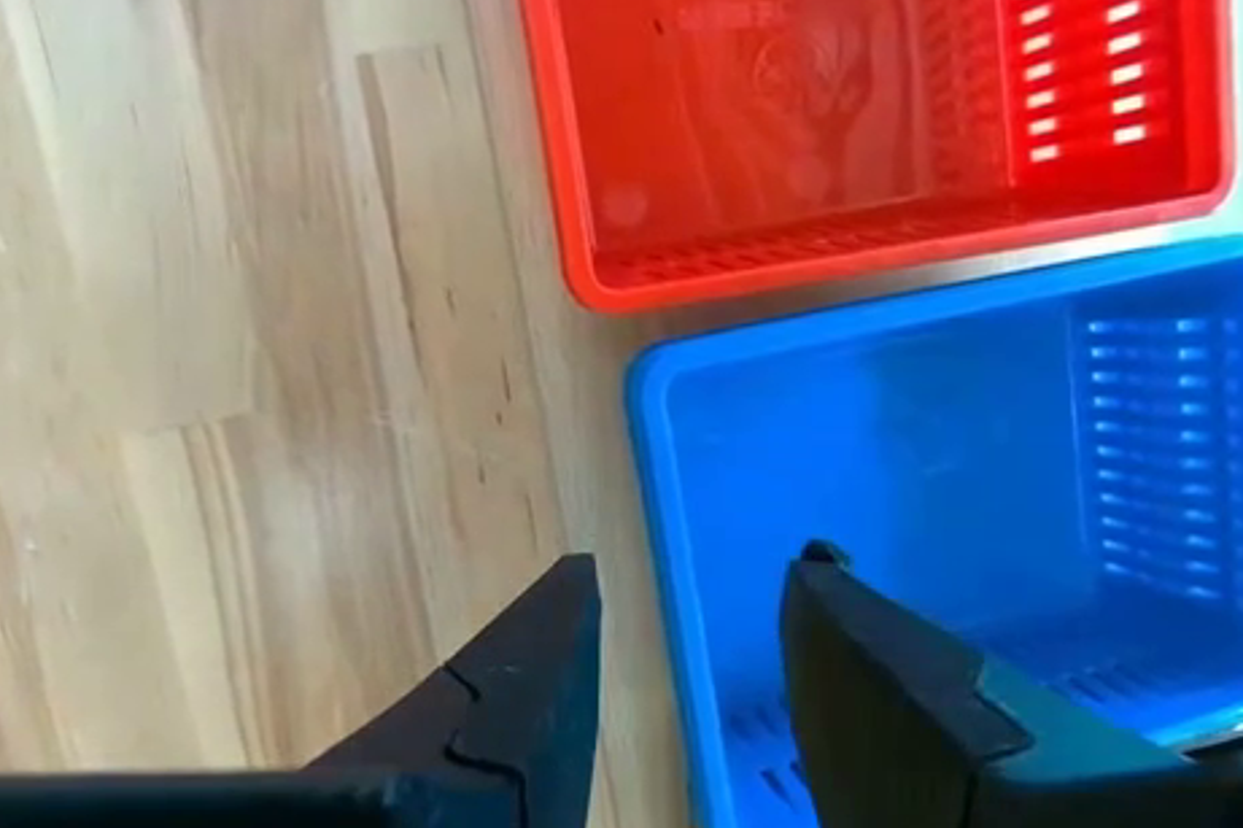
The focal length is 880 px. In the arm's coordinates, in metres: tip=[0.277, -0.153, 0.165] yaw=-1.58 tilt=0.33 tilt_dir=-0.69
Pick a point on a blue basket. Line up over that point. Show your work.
Blue basket: pixel (1023, 432)
Where the gripper would land: (525, 442)
Gap right in the image ≈ 0.178 m
Gap up in the image ≈ 0.001 m
Image right, in the arm's axes = (cos(yaw), sin(yaw)) = (cos(-1.58), sin(-1.58)) = (-0.009, -1.000)
Image up, in the arm's axes = (-sin(yaw), cos(yaw)) = (1.000, -0.009)
Move = gap right × image right + gap up × image up = 0.178 × (-0.009, -1.000) + 0.001 × (1.000, -0.009) = (-0.001, -0.178) m
New position = tip + move = (0.277, -0.153) + (-0.001, -0.178) = (0.276, -0.331) m
Distance to move = √((-0.001)² + (-0.178)²) = 0.178 m
Lined up before the move (within 0.02 m)? 0.178 ≥ 0.02, so no
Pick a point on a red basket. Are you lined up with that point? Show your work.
Red basket: pixel (831, 114)
Where the gripper would land: (525, 442)
Gap right in the image ≈ 0.100 m
Gap up in the image ≈ 0.106 m
Image right, in the arm's axes = (cos(yaw), sin(yaw)) = (cos(-1.58), sin(-1.58)) = (-0.009, -1.000)
Image up, in the arm's axes = (-sin(yaw), cos(yaw)) = (1.000, -0.009)
Move = gap right × image right + gap up × image up = 0.100 × (-0.009, -1.000) + 0.106 × (1.000, -0.009) = (0.105, -0.101) m
New position = tip + move = (0.277, -0.153) + (0.105, -0.101) = (0.382, -0.254) m
Distance to move = √(0.105² + (-0.101)²) = 0.146 m
Lined up (within 0.02 m)? 0.146 ≥ 0.02, so no
